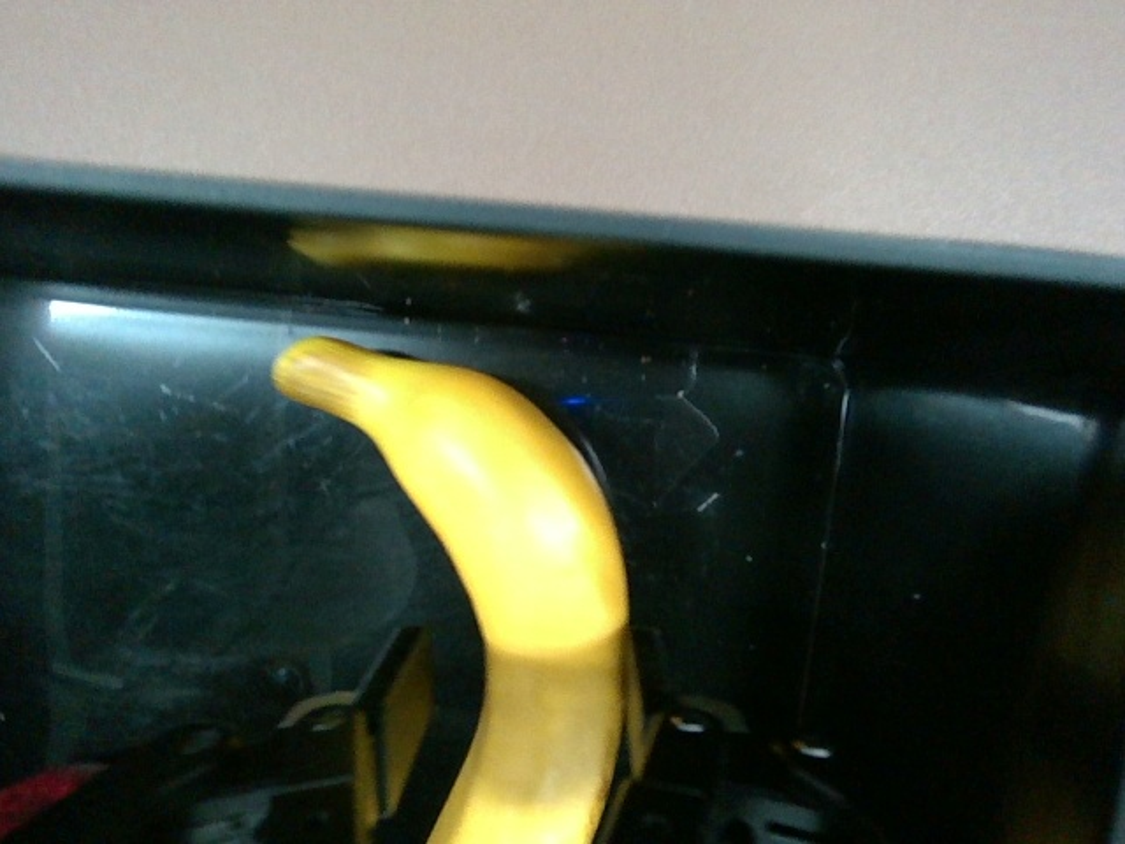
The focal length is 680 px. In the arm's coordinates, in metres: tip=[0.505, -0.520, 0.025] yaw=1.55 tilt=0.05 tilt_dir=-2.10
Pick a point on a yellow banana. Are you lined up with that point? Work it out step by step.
Yellow banana: at (494, 475)
Going straight down, the gripper lands at: (525, 687)
Offset right in the picture ≈ -0.004 m
Offset up in the picture ≈ 0.053 m
Picture right, in the arm's axes = (cos(yaw), sin(yaw)) = (cos(1.55), sin(1.55)) = (0.021, 1.000)
Picture up, in the arm's axes = (-sin(yaw), cos(yaw)) = (-1.000, 0.021)
Move = offset right × picture right + offset up × picture up = -0.004 × (0.021, 1.000) + 0.053 × (-1.000, 0.021) = (-0.053, -0.003) m
New position = tip + move = (0.505, -0.520) + (-0.053, -0.003) = (0.452, -0.523) m
Distance to move = √((-0.053)² + (-0.003)²) = 0.053 m
Lined up (within 0.02 m)? 0.053 ≥ 0.02, so no
